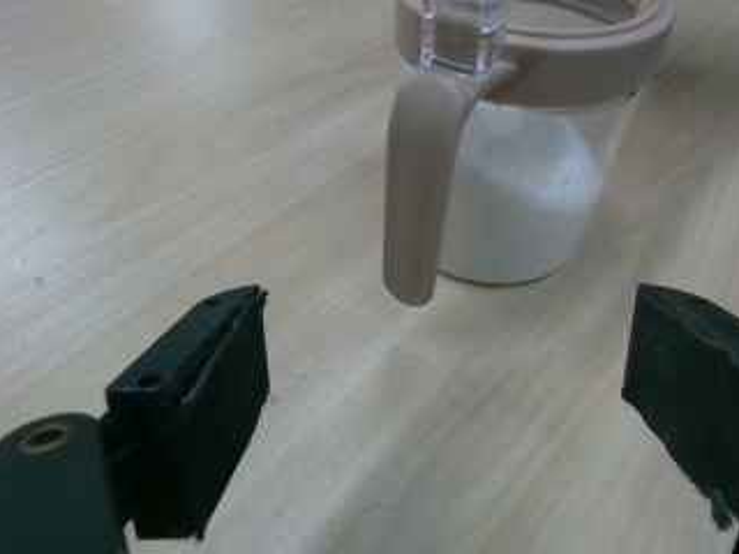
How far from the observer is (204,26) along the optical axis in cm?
34.4

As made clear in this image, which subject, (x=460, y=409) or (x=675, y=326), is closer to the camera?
(x=675, y=326)

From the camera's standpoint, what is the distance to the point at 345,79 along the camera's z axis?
0.967ft

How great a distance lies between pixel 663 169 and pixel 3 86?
1.162ft

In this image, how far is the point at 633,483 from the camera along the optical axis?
14.1 cm

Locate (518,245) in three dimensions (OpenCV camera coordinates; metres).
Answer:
(0.053, -0.011, 0.174)

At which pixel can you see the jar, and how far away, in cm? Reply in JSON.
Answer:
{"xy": [518, 174], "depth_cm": 15.1}

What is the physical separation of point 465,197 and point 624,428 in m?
0.089

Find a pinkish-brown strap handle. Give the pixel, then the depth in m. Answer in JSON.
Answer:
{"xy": [416, 183], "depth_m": 0.125}

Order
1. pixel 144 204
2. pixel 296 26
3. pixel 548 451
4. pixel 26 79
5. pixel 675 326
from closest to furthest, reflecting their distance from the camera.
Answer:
pixel 675 326
pixel 548 451
pixel 144 204
pixel 26 79
pixel 296 26

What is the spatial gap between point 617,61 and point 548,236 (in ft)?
0.218

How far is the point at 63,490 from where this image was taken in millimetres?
56

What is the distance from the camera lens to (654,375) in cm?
8.2

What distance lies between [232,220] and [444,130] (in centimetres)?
12.6

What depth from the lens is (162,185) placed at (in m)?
0.232

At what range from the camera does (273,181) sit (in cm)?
23.3

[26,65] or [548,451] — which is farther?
[26,65]

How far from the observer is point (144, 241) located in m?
0.209

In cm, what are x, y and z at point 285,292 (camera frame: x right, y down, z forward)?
(-3.1, 0.6, 19.1)
